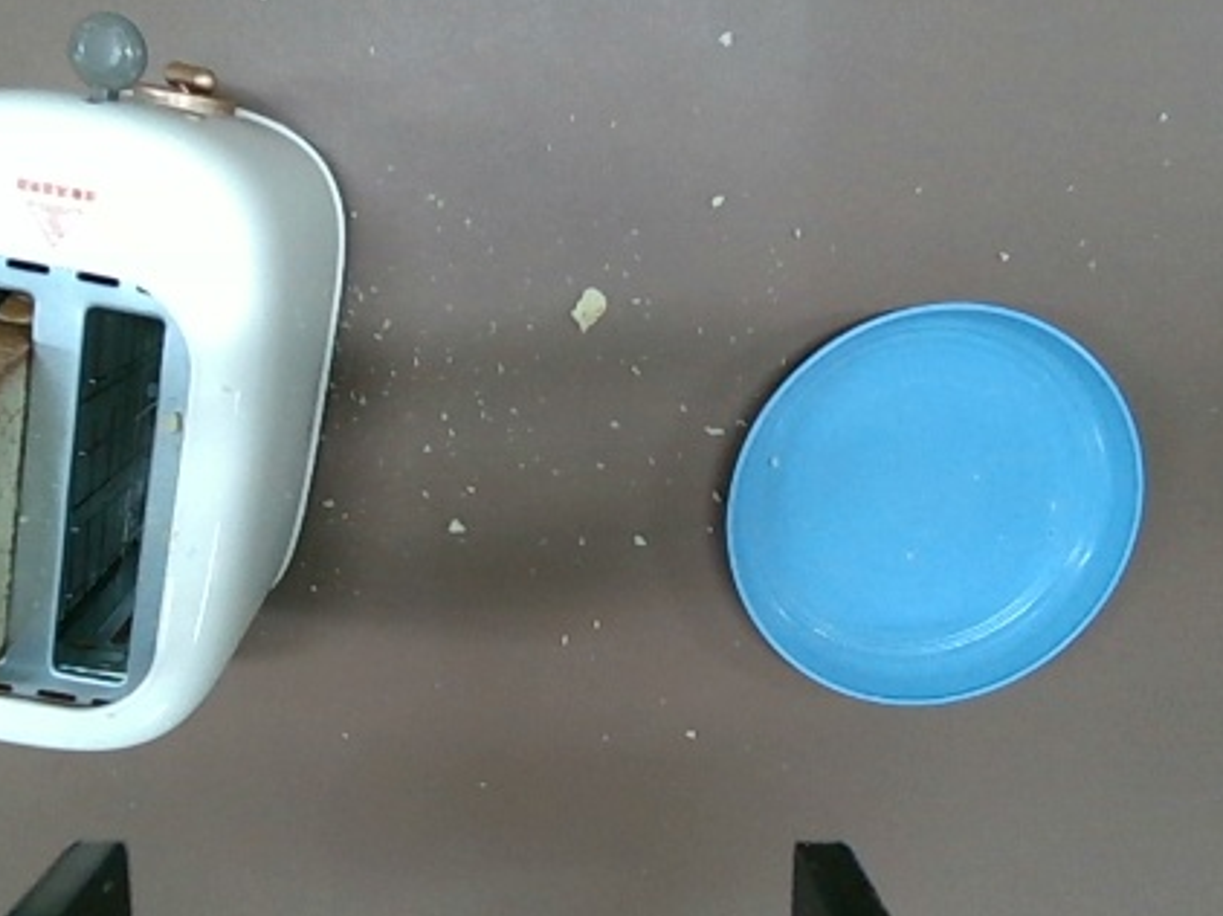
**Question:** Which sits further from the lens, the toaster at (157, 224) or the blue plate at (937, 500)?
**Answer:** The more distant is the blue plate.

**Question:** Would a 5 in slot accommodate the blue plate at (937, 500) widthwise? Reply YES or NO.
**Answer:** NO.

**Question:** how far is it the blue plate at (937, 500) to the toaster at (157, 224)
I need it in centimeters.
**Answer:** Looks like 38.2 cm.

